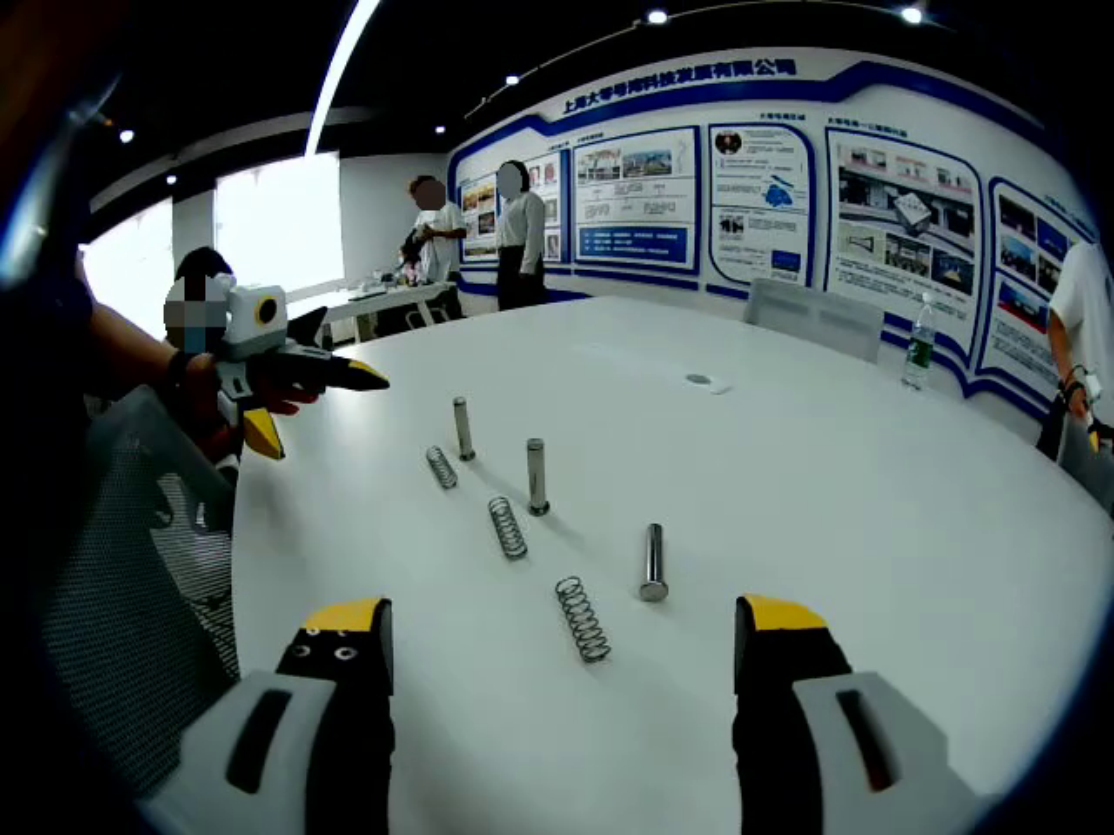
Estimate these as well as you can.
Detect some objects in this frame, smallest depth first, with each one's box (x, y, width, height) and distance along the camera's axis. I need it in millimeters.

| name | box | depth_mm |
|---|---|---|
| metal spring | [555, 576, 56, 87] | 168 |
| metal pin | [639, 524, 29, 78] | 188 |
| metal spring | [487, 496, 40, 62] | 242 |
| metal pin | [526, 438, 24, 79] | 262 |
| metal spring | [426, 445, 32, 44] | 297 |
| metal pin | [453, 397, 22, 64] | 328 |
| gray mesh chair | [743, 278, 139, 86] | 716 |
| white desk | [287, 284, 164, 43] | 1745 |

